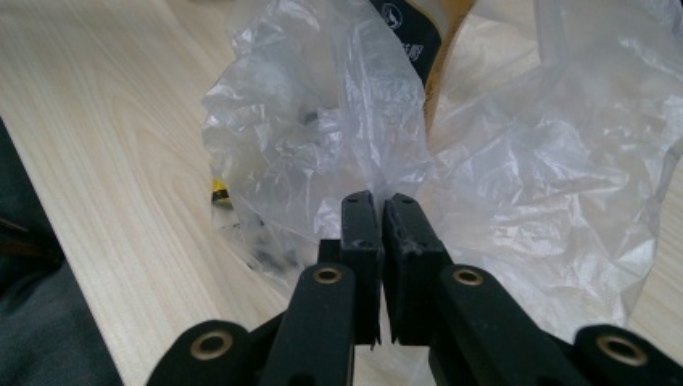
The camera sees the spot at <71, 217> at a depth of 205mm.
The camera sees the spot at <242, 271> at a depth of 195mm.
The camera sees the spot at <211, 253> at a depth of 199mm.
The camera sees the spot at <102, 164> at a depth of 226mm.
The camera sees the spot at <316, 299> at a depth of 63mm.
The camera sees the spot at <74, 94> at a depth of 258mm.
